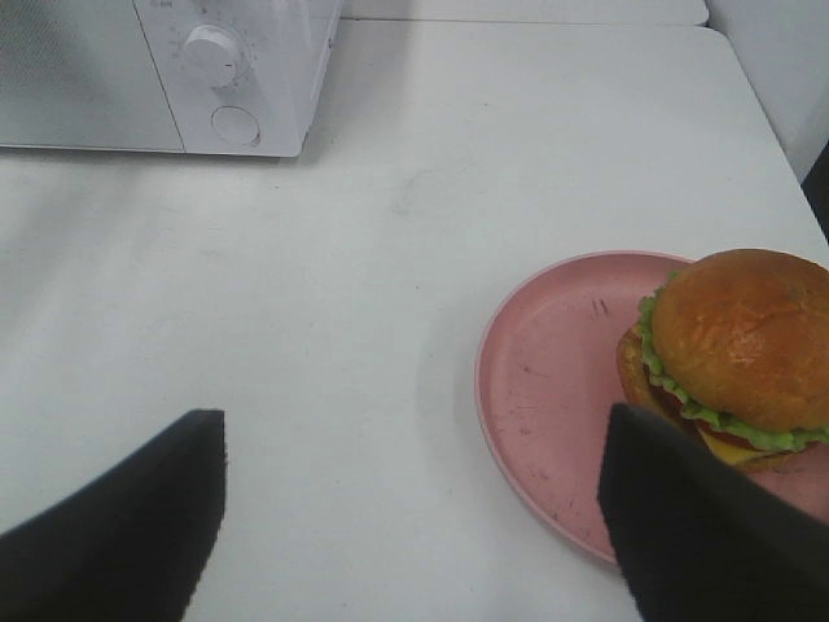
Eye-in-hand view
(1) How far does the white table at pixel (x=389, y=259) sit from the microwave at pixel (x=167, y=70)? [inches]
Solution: 8.0 in.
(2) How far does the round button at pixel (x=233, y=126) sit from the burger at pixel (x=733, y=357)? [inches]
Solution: 14.8 in.
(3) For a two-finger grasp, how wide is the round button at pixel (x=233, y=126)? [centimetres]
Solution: 3.5 cm.
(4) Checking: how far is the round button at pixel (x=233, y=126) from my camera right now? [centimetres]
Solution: 49.4 cm.
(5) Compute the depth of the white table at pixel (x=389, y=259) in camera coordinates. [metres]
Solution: 0.474 m.
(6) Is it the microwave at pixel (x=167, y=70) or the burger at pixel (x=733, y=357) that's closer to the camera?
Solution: The burger.
